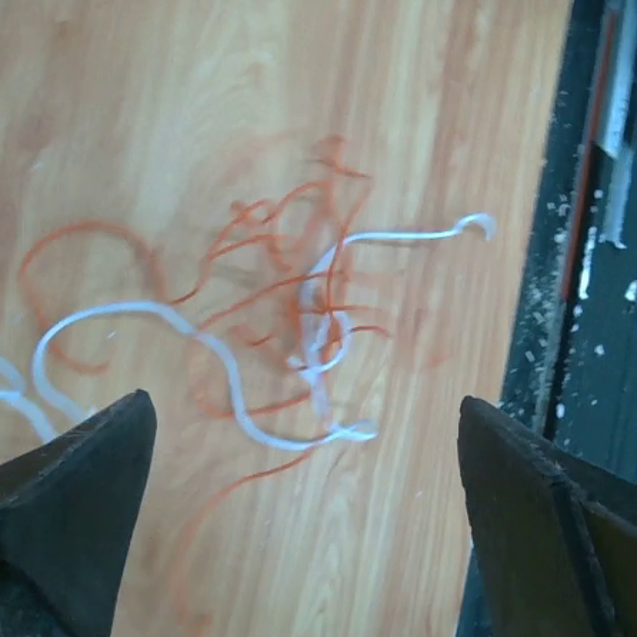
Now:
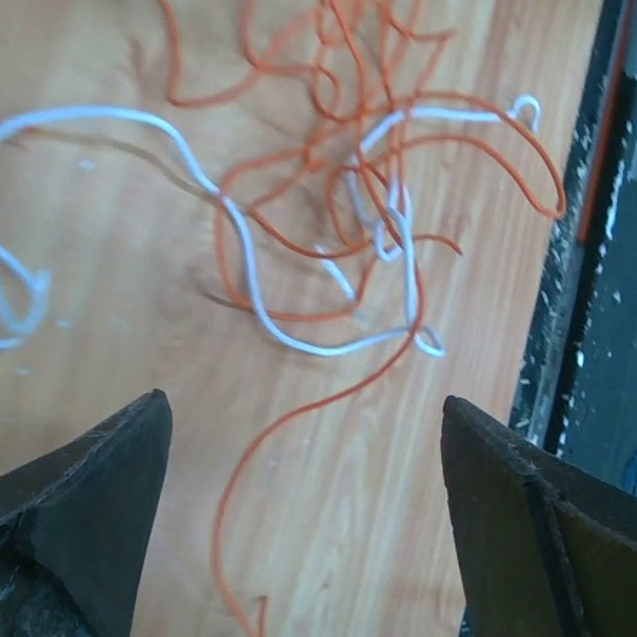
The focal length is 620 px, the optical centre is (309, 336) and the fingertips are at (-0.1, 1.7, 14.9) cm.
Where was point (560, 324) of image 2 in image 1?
[549, 378]
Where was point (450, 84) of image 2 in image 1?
[396, 208]
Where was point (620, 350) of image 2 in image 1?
[607, 397]
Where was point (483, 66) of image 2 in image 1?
[429, 183]
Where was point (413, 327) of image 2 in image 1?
[381, 406]
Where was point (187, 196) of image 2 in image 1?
[179, 342]
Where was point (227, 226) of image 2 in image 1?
[209, 354]
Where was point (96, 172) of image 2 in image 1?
[118, 338]
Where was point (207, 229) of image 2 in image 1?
[196, 363]
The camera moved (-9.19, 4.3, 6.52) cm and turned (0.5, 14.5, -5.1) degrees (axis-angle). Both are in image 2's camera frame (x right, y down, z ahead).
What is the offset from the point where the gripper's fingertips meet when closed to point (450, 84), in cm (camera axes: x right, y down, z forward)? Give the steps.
Match in image 1: (396, 208)
Lens distortion: small
Without the rotation = (396, 208) rotated by (-0.5, -14.5, 5.1) degrees = (249, 216)
Disparity in x = 249 - 450 = -201 px
Pixels from centre = 249 - 309 = -60 px
Depth = (focal length · move right - pixels from centre · move ahead) / disparity = (620 · (-9.19) - (-60) · 6.52) / (-201) = (-5697.8 - (-391.2)) / (-201) = -5306.6 / (-201) = 26.4 cm
Right of the camera = (x - centre x) · depth / focal length = (450 - 309) · 26.4 / 620 = 6.0 cm
Down from the camera = (y - centre y) · depth / focal length = (84 - 336) · 26.4 / 620 = -10.7 cm
From the fingertips = (right, down, depth) - fingertips = (6.0, -10.7, 26.4) - (-0.1, 1.7, 14.9) = (6.1, -12.4, 11.5) cm
Would the fingertips close on that exact spot? no
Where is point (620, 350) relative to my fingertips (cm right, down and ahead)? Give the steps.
Match in image 1: (607, 397)
Lens distortion: small
Without the rotation = (607, 397) rotated by (-0.5, -14.5, 5.1) degrees = (426, 415)
Disparity in x = 426 - 620 = -194 px
Pixels from centre = 426 - 309 = 117 px
Depth = (focal length · move right - pixels from centre · move ahead) / disparity = (620 · (-9.19) - 117 · 6.52) / (-194) = (-5697.8 - 762.84) / (-194) = -6460.64 / (-194) = 33.3 cm
Right of the camera = (x - centre x) · depth / focal length = (620 - 309) · 33.3 / 620 = 16.7 cm
Down from the camera = (y - centre y) · depth / focal length = (350 - 336) · 33.3 / 620 = 0.8 cm
From the fingertips = (right, down, depth) - fingertips = (16.7, 0.8, 33.3) - (-0.1, 1.7, 14.9) = (16.8, -0.9, 18.4) cm
Would the fingertips close on that exact spot? no
